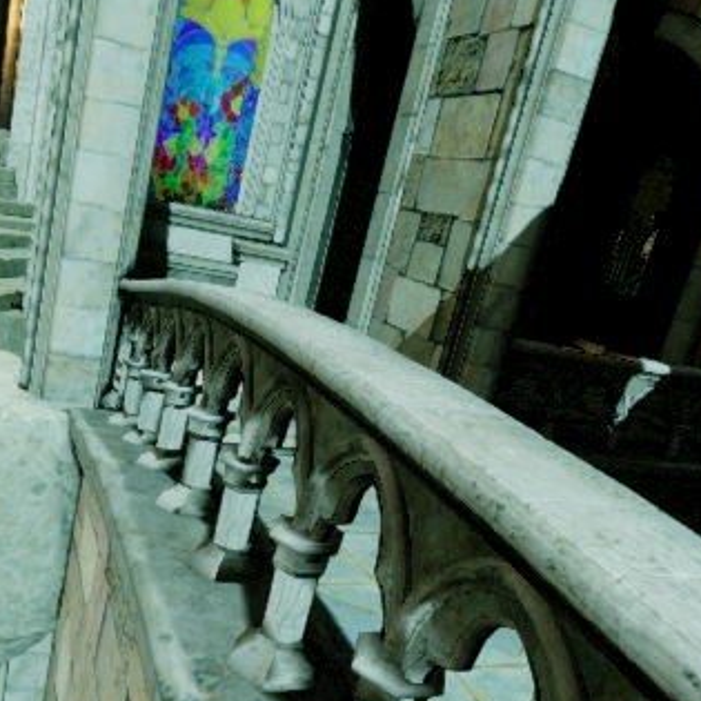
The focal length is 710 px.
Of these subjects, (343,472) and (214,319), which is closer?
(343,472)

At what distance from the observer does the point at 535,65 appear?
731cm

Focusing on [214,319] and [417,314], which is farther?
[417,314]

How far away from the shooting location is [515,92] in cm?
750

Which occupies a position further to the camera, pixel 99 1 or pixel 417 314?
pixel 417 314

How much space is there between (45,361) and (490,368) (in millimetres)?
4571

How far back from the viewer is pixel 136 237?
20.0 feet

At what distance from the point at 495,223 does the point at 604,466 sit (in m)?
3.47

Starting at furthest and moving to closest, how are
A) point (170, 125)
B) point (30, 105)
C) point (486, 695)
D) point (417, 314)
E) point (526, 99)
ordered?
1. point (170, 125)
2. point (30, 105)
3. point (417, 314)
4. point (526, 99)
5. point (486, 695)

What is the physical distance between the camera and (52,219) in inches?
227

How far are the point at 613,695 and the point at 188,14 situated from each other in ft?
67.0

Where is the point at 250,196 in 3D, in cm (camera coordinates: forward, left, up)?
(1250, 182, 269)

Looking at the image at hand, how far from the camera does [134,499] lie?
3772 mm

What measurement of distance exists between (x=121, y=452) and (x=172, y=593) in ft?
6.18

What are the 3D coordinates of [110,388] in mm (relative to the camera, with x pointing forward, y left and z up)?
(6352, 2242, -355)

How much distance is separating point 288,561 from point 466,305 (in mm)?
5575

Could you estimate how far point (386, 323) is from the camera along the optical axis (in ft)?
30.0

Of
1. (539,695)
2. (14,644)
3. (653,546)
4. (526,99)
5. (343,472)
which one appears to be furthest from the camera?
(526,99)

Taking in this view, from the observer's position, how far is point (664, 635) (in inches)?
43.0

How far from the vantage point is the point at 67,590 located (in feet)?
20.1

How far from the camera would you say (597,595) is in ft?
3.94

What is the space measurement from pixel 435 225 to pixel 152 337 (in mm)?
4144

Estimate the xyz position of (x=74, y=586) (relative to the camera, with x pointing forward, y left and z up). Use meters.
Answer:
(5.79, 2.38, -2.03)
